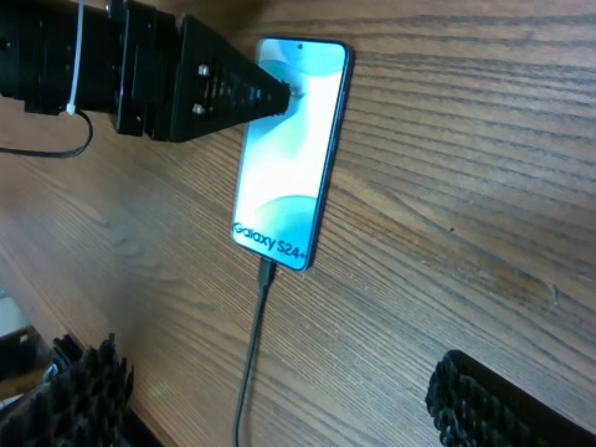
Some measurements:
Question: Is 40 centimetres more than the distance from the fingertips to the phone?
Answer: Yes.

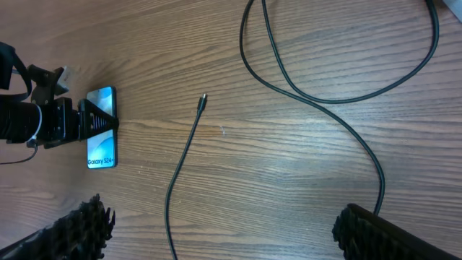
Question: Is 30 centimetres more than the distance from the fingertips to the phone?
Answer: No.

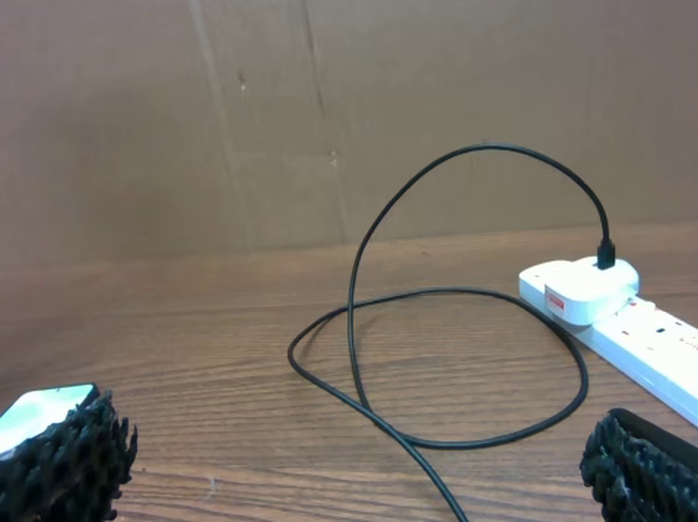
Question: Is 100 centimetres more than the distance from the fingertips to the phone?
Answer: Yes.

